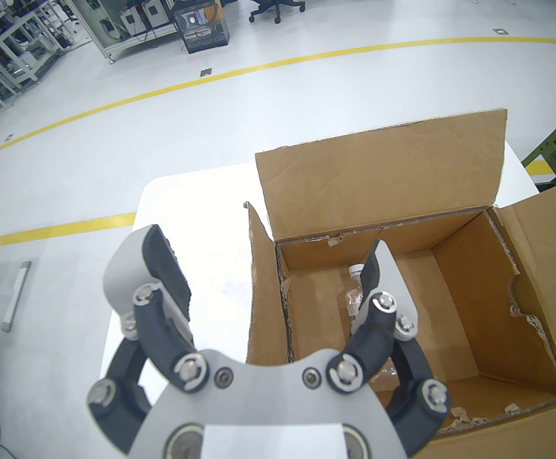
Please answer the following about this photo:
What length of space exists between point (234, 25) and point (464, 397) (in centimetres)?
347.6

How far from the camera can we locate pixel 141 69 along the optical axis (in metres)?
2.22

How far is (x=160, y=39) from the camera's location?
8.224 feet

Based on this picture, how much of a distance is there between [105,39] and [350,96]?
3.00m

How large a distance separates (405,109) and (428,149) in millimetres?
1585

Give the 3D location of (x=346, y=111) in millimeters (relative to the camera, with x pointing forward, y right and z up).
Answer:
(1472, 551, 871)

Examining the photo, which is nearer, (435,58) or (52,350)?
(52,350)

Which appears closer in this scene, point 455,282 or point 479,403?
point 479,403

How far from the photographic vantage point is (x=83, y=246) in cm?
131.7

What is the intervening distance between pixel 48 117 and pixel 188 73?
5.851ft

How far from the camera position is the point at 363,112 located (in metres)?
1.44

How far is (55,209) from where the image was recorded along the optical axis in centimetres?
150.5

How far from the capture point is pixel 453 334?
33.6 cm

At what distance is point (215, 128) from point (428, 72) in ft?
5.75

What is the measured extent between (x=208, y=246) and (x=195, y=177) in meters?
0.22

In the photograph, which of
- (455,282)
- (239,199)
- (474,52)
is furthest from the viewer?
(474,52)

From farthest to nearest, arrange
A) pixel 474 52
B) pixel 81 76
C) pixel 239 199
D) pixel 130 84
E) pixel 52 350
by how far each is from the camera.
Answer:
pixel 81 76 → pixel 130 84 → pixel 474 52 → pixel 52 350 → pixel 239 199

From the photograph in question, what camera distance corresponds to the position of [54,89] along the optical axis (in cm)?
249.4

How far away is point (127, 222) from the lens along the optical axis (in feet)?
4.40

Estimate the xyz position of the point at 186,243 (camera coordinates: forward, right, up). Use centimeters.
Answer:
(50.4, -20.5, -2.8)

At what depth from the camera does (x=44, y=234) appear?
141.8cm

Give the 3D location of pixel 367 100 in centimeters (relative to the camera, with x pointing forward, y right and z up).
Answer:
(149.1, 71.5, 97.1)

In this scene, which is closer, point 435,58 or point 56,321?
point 56,321
